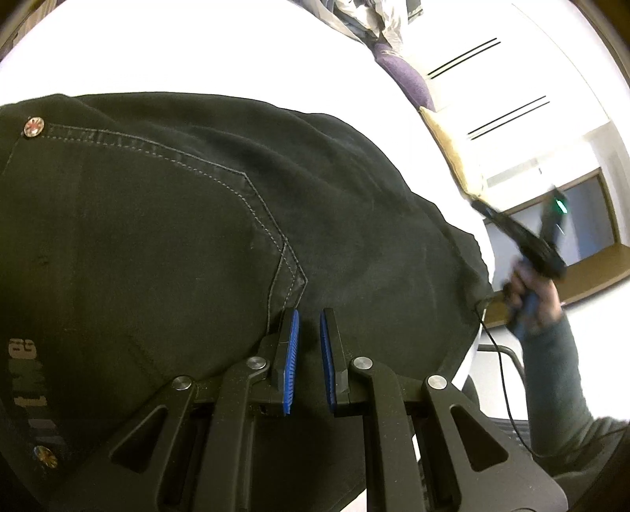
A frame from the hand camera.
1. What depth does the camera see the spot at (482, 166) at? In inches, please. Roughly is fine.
The spot at (482, 166) sits about 85 inches away.
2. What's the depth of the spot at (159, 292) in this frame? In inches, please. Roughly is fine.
3 inches, roughly.
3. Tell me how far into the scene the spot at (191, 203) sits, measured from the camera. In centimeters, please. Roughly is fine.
10 centimeters or so.
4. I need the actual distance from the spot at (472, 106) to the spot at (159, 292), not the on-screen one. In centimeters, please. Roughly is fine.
About 328 centimeters.
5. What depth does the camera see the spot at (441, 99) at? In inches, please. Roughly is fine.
It's roughly 88 inches from the lens.
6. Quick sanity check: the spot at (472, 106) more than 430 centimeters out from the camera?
No
